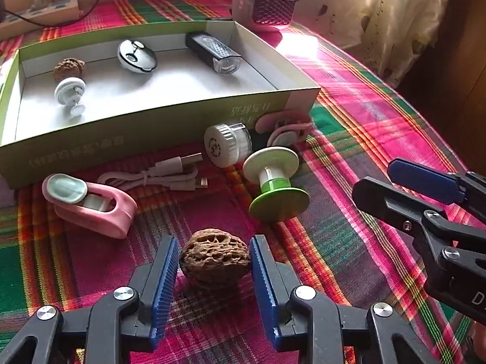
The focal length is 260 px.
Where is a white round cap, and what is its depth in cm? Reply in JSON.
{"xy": [228, 143], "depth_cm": 14.8}
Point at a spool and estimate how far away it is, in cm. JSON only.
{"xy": [270, 168], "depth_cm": 14.4}
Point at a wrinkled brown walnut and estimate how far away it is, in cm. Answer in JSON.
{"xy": [213, 258], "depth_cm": 10.3}
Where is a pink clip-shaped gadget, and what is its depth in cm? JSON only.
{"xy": [81, 202], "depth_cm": 11.5}
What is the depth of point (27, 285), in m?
0.100
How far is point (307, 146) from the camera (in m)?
0.197
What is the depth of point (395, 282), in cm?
13.1
